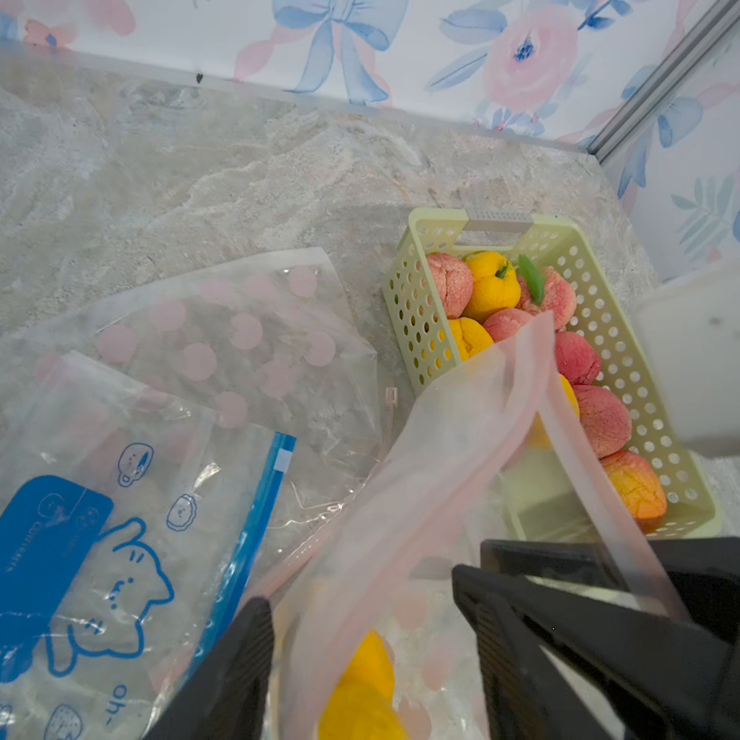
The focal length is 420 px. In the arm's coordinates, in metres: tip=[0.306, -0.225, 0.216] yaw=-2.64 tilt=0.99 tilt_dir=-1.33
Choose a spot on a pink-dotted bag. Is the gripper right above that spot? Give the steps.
Pink-dotted bag: at (238, 332)
Going straight down, the gripper lands at: (259, 604)
Gap right in the picture ~ -0.039 m
Gap up in the picture ~ 0.176 m
Picture right, in the arm's axes = (cos(yaw), sin(yaw)) = (cos(-2.64), sin(-2.64)) = (-0.877, -0.481)
Picture up, in the arm's axes = (-sin(yaw), cos(yaw)) = (0.481, -0.877)
Move = gap right * picture right + gap up * picture up = -0.039 * (-0.877, -0.481) + 0.176 * (0.481, -0.877) = (0.119, -0.136) m
Goal = tip + move = (0.306, -0.225) + (0.119, -0.136) = (0.425, -0.361) m
Distance to move = sqrt(0.119**2 + (-0.136)**2) = 0.181 m
Lined up (within 0.02 m)? 0.181 >= 0.02, so no
